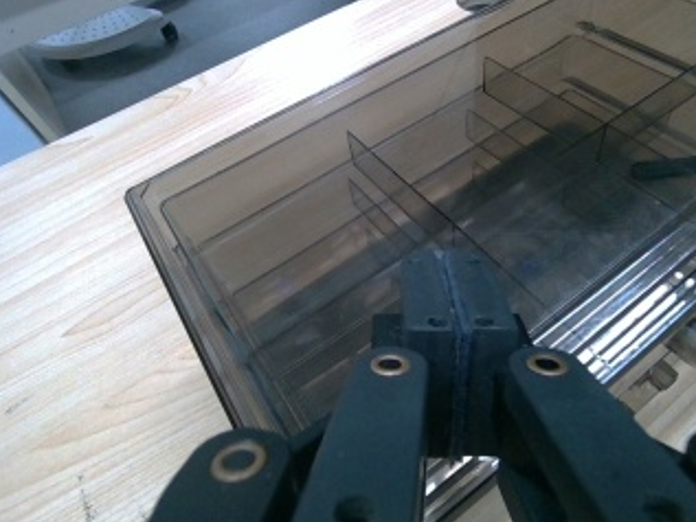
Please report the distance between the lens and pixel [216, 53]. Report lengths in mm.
Roughly 1553 millimetres.
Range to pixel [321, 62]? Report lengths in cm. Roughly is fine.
Roughly 38 centimetres.
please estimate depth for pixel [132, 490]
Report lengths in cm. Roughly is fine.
Roughly 21 centimetres.
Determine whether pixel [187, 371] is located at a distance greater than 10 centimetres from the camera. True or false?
True.
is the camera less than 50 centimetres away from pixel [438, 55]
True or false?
True.
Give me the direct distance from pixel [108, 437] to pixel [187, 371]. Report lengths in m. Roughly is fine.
Roughly 0.04 metres.
